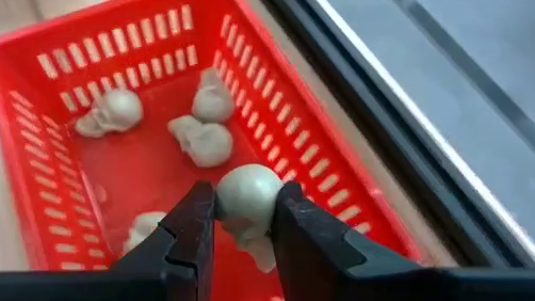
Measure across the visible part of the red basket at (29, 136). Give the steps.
True size: about 11.7 cm
Edges: (13, 197), (327, 114)
Apparent size = sqrt((327 - 13)^2 + (197 - 114)^2) = 325 px
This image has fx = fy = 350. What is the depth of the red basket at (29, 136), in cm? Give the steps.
Depth = focal length * true size / apparent size = 350 * 11.7 / 325 = 12.6 cm
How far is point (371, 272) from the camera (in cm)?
5.8
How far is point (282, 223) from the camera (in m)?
0.09
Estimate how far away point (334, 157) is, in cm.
13.4
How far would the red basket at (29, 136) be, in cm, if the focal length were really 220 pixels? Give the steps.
Depth = focal length * true size / apparent size = 220 * 11.7 / 325 = 7.9 cm
